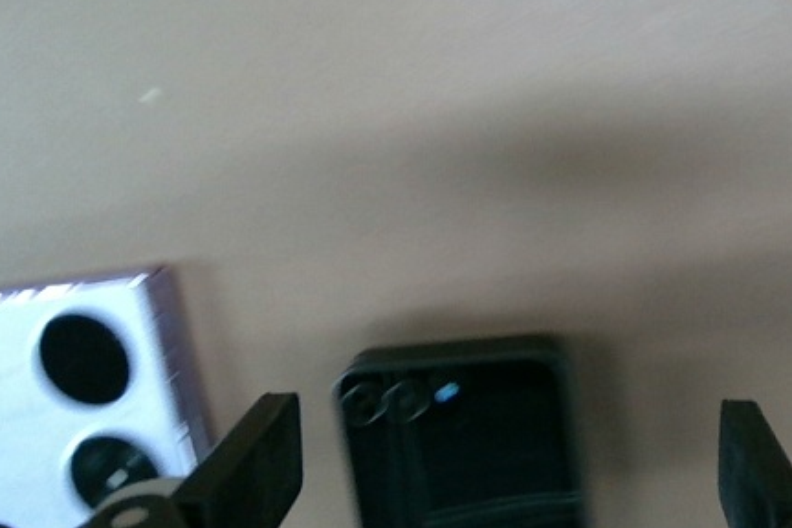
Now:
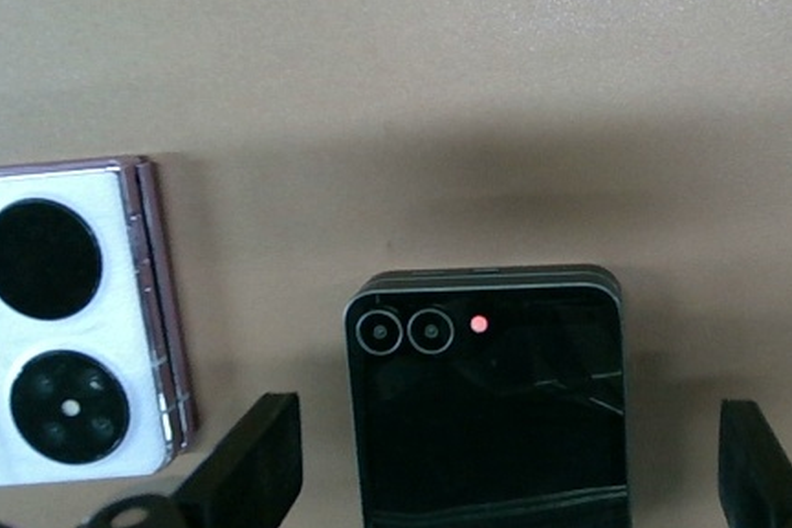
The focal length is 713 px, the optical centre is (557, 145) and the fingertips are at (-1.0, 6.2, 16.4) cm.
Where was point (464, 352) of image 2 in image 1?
[435, 416]
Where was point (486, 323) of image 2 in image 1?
[456, 388]
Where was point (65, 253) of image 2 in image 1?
[101, 353]
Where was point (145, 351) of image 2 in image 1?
[172, 429]
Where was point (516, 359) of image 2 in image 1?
[481, 418]
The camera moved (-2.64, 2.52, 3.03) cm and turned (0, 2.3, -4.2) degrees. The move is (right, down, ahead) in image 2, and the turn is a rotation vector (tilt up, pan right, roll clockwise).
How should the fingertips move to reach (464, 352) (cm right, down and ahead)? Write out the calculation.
In image 1: (435, 416)
Lens distortion: small
Without the rotation = (435, 416) rotated by (0, -2.3, 4.2) degrees = (386, 407)
Shift in x = 386 - 464 = -78 px
Pixels from centre = 386 - 557 = -171 px
Depth = (focal length * move right - pixels from centre * move ahead) / shift = (713 * (-2.64) - (-171) * 3.03) / (-78) = (-1882.32 - (-518.13)) / (-78) = -1364.19 / (-78) = 17.5 cm
Right of the camera = (x - centre x) * depth / focal length = (464 - 557) * 17.5 / 713 = -2.3 cm
Down from the camera = (y - centre y) * depth / focal length = (352 - 145) * 17.5 / 713 = 5.1 cm
From the fingertips = (right, down, depth) - fingertips = (-2.3, 5.1, 17.5) - (-1.0, 6.2, 16.4) = (-1.3, -1.1, 1.1) cm
Between the fingers? maybe
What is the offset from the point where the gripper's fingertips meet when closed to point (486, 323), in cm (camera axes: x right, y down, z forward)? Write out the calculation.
In image 1: (456, 388)
Lens distortion: small
Without the rotation = (456, 388) rotated by (0, -2.3, 4.2) degrees = (409, 381)
Shift in x = 409 - 486 = -77 px
Pixels from centre = 409 - 557 = -148 px
Depth = (focal length * move right - pixels from centre * move ahead) / shift = (713 * (-2.64) - (-148) * 3.03) / (-77) = (-1882.32 - (-448.44)) / (-77) = -1433.88 / (-77) = 18.6 cm
Right of the camera = (x - centre x) * depth / focal length = (486 - 557) * 18.6 / 713 = -1.9 cm
Down from the camera = (y - centre y) * depth / focal length = (323 - 145) * 18.6 / 713 = 4.6 cm
From the fingertips = (right, down, depth) - fingertips = (-1.9, 4.6, 18.6) - (-1.0, 6.2, 16.4) = (-0.9, -1.6, 2.2) cm
Between the fingers? no
